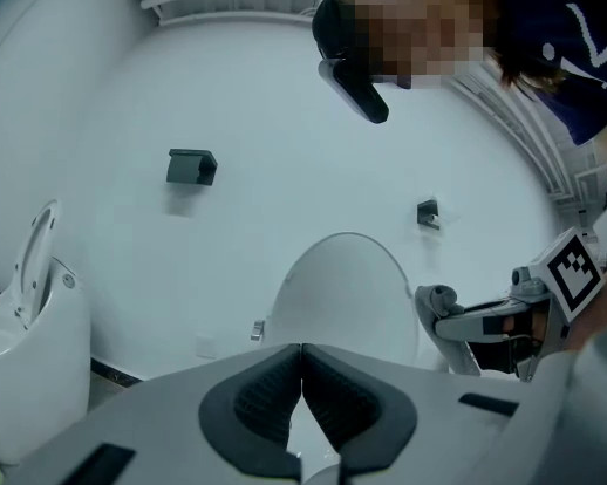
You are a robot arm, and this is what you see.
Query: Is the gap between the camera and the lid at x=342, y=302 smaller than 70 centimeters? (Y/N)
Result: Y
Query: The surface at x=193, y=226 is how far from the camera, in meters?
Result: 0.672 meters
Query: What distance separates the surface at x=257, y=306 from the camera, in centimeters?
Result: 66.6 centimeters
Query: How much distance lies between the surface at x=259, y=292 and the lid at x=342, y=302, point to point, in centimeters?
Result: 39.9 centimeters
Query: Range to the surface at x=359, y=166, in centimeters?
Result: 84.4 centimeters
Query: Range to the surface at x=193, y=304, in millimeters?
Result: 626 millimeters
